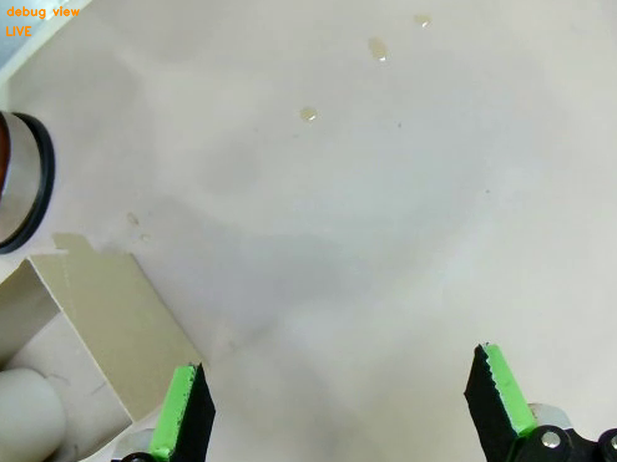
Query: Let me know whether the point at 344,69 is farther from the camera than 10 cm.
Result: Yep
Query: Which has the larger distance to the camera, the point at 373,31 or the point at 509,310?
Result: The point at 373,31
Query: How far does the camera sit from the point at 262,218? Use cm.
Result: Approximately 25.7 cm
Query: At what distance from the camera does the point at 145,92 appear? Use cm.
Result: Approximately 27.7 cm
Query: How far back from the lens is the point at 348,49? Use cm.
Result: Approximately 27.8 cm
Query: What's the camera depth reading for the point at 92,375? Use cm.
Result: Approximately 26.0 cm
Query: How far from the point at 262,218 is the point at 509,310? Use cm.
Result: Approximately 15.3 cm
